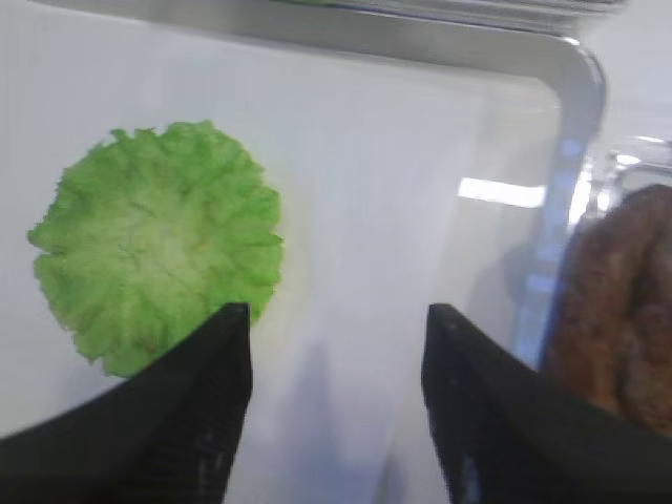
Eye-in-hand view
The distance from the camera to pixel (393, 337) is 0.238 meters.
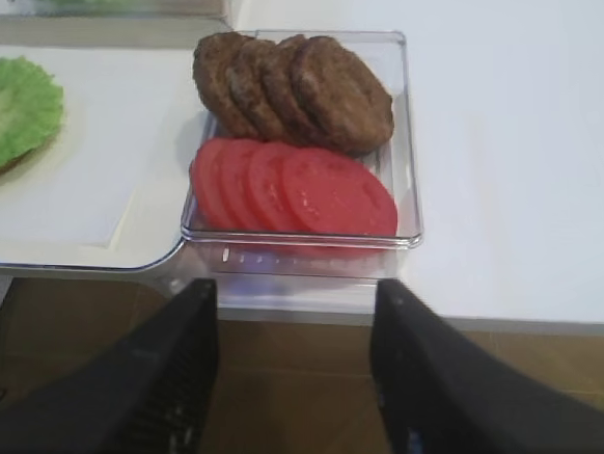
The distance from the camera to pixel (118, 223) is 0.334 meters.
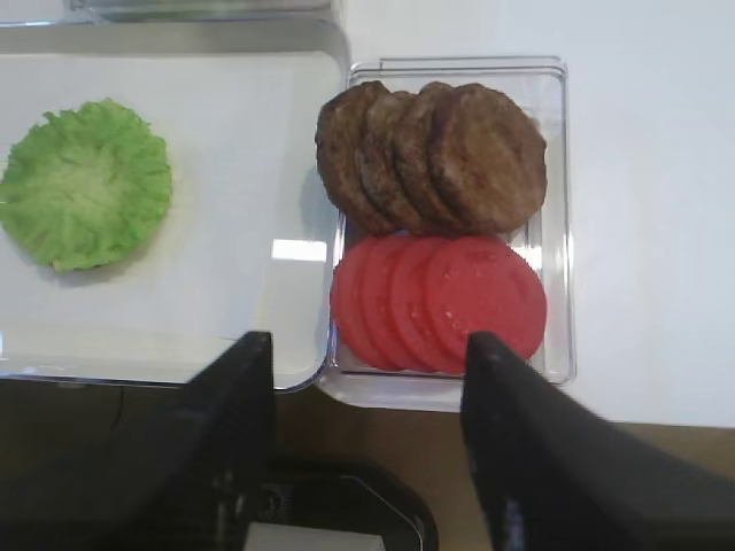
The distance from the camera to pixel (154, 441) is 0.074 meters.
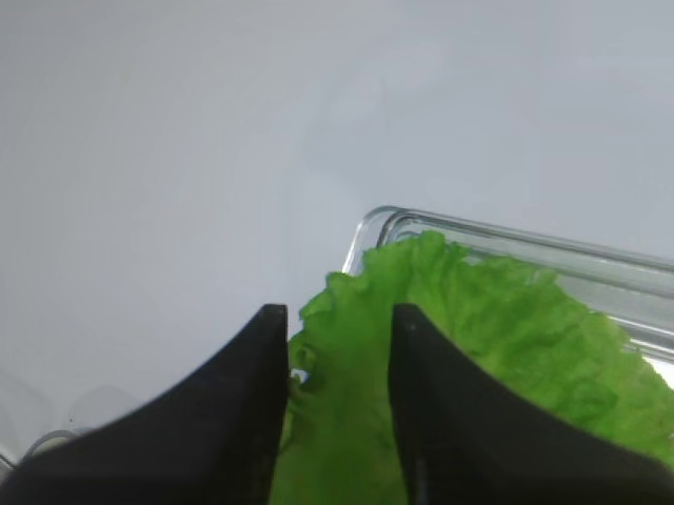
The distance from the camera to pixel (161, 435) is 0.064 meters.
